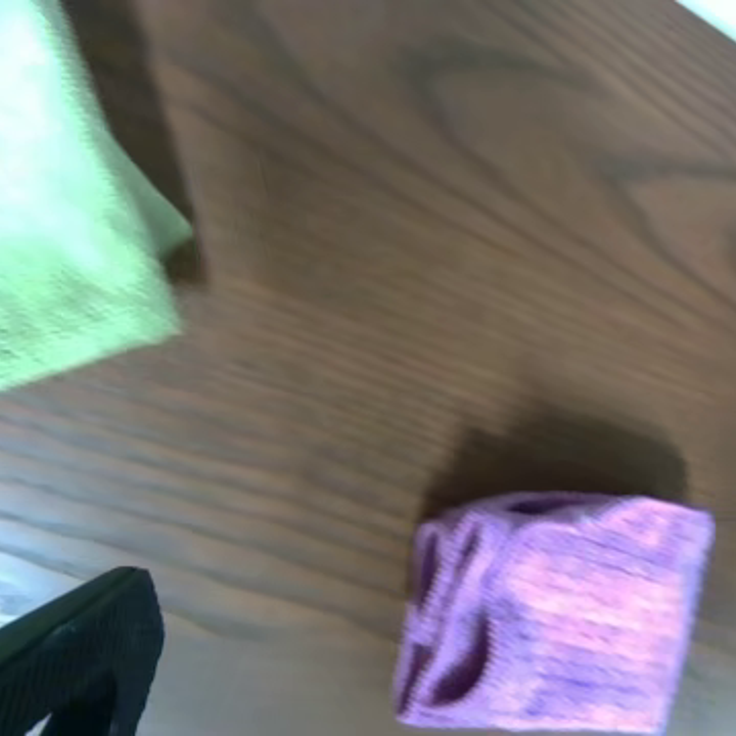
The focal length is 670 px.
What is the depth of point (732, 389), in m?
0.378
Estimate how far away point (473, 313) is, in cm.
30.7
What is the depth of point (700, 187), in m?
0.359
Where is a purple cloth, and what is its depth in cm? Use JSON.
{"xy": [557, 573], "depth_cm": 27.8}
